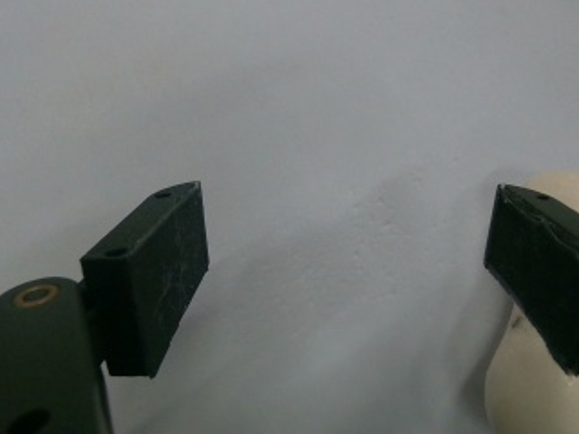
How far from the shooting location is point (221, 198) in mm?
136

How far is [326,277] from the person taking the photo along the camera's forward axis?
12.8 cm

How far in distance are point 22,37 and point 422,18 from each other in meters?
0.167

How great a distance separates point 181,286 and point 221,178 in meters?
0.058

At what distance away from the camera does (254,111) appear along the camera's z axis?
15.1 centimetres

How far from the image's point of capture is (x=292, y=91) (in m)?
0.156

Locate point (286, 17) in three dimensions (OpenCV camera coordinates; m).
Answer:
(-0.001, -0.088, 0.172)

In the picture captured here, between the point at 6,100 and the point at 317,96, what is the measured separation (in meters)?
0.111

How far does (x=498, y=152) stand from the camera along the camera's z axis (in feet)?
0.504

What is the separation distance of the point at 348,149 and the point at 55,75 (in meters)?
0.112

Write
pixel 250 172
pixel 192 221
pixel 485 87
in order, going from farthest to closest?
1. pixel 485 87
2. pixel 250 172
3. pixel 192 221

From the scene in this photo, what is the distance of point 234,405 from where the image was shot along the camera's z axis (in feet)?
0.367

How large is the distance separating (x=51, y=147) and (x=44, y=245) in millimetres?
35

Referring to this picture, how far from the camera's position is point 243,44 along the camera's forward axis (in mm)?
164

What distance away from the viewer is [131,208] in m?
0.132

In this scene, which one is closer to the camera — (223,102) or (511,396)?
(511,396)

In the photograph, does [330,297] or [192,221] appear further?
[330,297]

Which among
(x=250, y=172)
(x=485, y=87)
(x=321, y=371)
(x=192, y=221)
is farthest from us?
(x=485, y=87)

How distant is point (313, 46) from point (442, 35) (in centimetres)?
6.3

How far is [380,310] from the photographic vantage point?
12.5 centimetres

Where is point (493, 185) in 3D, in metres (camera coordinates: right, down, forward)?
(0.080, -0.012, 0.147)

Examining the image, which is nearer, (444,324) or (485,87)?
(444,324)

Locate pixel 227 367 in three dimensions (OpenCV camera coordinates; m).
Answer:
(-0.018, 0.044, 0.116)
